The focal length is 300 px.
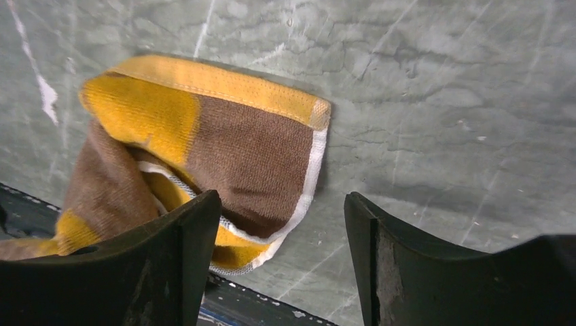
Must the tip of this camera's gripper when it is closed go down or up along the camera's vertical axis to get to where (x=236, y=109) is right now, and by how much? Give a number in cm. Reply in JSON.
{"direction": "up", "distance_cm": 4.6}

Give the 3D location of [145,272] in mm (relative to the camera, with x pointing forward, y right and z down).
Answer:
(75, -38, 28)

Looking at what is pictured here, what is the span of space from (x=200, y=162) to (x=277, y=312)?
0.159 meters

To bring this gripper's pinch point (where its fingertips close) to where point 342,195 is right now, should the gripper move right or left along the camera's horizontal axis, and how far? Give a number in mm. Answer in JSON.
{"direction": "right", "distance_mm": 33}

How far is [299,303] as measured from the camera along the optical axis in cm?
23.0

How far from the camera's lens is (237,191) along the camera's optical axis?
16.0cm

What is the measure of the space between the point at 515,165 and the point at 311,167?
3.52 inches

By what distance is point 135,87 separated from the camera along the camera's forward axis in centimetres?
15.0

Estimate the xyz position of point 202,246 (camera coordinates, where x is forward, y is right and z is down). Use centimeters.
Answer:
(12.0, -3.7, 3.5)

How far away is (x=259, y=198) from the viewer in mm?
162

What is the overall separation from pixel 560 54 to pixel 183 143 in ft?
0.522

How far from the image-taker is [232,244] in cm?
17.7

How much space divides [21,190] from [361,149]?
349 millimetres

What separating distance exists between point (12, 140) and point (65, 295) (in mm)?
293

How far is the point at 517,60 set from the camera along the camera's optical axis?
0.349ft

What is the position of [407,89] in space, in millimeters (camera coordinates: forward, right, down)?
(124, 49, -31)

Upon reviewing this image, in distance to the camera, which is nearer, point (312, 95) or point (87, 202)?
point (312, 95)

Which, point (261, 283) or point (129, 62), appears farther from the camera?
point (261, 283)

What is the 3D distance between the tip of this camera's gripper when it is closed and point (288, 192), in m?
0.010

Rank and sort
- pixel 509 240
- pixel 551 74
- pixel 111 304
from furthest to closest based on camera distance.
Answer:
pixel 509 240 > pixel 551 74 > pixel 111 304

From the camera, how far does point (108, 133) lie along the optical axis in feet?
0.554

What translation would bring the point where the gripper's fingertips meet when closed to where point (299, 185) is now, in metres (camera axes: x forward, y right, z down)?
(0.006, 0.009, -0.006)

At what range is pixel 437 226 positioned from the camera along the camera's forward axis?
0.153 meters

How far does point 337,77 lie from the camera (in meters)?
0.132

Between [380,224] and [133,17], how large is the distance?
15.8cm

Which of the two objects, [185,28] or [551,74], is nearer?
[551,74]

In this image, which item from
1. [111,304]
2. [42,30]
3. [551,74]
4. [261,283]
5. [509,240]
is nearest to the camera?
[111,304]
